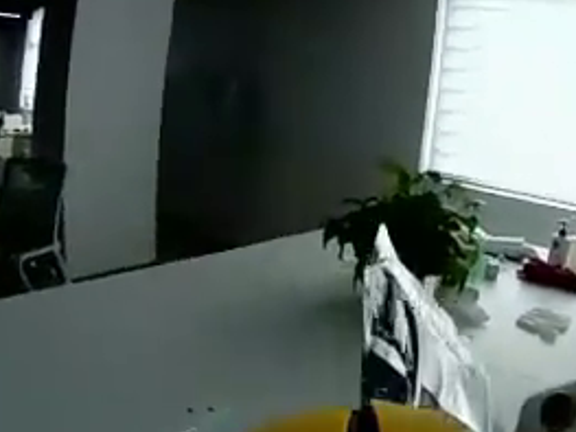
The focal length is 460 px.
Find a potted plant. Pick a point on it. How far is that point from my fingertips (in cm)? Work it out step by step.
Where the fingertips would meet: pixel (334, 374), depth ~ 12.4 cm
Potted plant: pixel (425, 211), depth ~ 108.6 cm
Ahead = object depth - fingertip depth = 108.6 - 12.4 = 96.2 cm
Right of the fingertips ~ 19.7 cm
Down from the fingertips ~ -1.3 cm
Total distance = sqrt(ahead**2 + right**2 + down**2) = sqrt(96.2**2 + 19.7**2 + (-1.3)**2) = 98.2 cm
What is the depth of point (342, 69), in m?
2.880
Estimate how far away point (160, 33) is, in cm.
281.2
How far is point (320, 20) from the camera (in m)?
2.936
